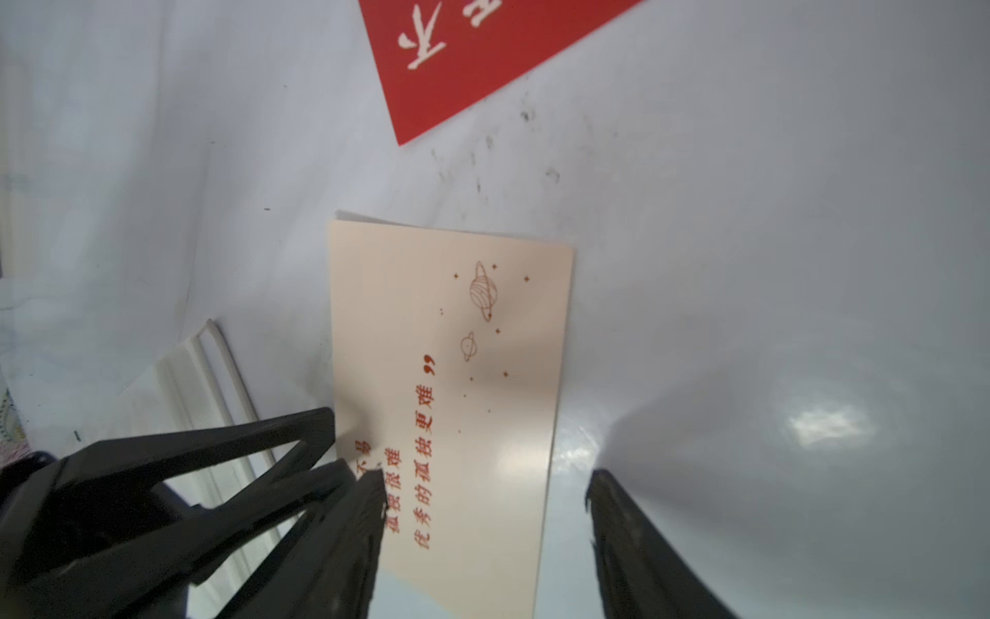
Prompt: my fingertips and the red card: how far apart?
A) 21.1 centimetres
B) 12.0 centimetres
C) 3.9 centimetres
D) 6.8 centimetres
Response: B

